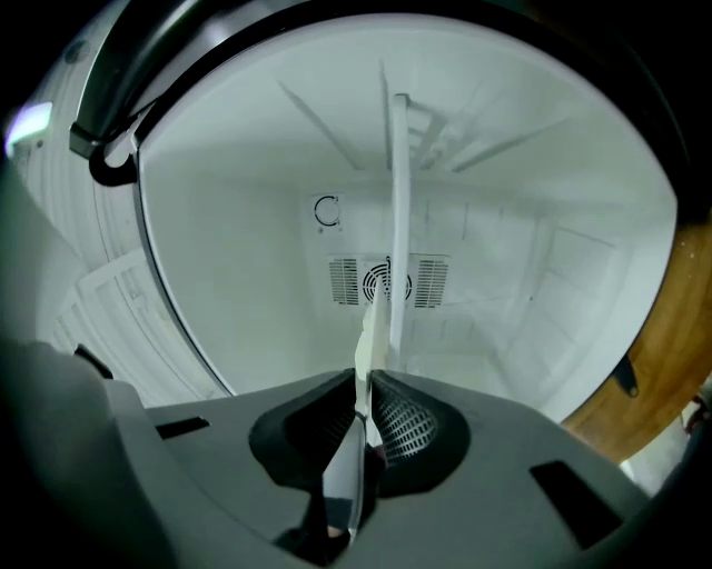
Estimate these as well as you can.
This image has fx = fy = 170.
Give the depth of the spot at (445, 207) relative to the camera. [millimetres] 232 millimetres.
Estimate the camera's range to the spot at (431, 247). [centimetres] 26.2 centimetres.
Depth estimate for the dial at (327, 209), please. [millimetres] 262 millimetres.
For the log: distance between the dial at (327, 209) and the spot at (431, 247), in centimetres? 18.3 centimetres.
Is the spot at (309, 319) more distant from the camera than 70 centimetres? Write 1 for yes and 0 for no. 0
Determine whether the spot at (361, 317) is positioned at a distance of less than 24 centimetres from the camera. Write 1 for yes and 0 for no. 0
